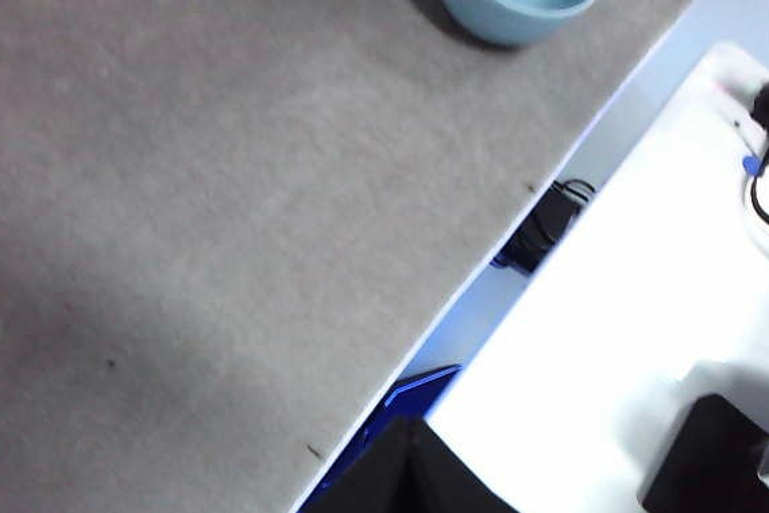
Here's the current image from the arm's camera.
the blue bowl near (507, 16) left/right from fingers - Right 0.061 m.
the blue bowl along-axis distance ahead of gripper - 0.318 m.
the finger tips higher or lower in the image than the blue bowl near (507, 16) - Lower.
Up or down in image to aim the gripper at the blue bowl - Up.
